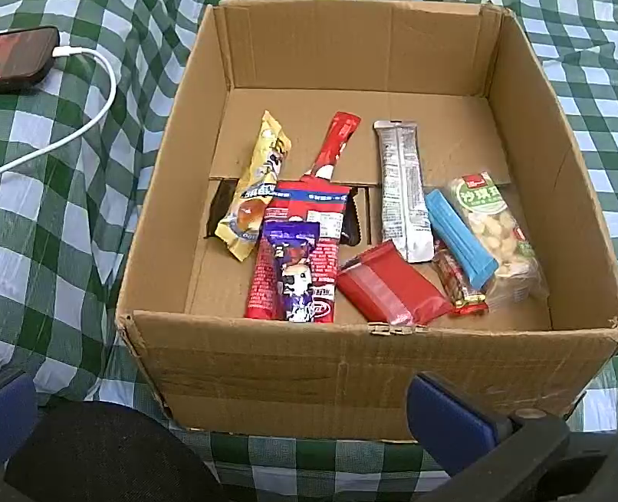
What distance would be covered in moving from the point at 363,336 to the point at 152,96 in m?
0.414

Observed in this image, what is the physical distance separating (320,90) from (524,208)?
0.233 m

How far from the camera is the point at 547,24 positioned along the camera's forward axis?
0.675 m

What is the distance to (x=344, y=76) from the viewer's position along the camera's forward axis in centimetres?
53.9

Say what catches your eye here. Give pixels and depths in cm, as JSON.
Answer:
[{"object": "red flat pack", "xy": [311, 217], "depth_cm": 42.2}]

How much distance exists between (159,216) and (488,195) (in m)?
0.247

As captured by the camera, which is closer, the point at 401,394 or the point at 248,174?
the point at 401,394

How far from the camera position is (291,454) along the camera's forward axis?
0.379 meters

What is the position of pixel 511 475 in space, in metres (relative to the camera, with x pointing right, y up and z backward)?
(0.031, -0.033, -0.077)

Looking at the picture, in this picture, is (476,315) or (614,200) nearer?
(476,315)

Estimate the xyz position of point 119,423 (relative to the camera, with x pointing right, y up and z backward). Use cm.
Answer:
(-12.5, -11.8, -35.7)

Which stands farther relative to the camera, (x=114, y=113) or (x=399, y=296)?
(x=114, y=113)

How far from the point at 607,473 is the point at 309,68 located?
1.672 feet

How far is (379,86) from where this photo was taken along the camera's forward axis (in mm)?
546

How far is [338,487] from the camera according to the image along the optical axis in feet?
1.274

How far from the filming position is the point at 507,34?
47.3 centimetres

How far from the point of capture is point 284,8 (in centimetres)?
48.6

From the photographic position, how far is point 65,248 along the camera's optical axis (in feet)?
1.213
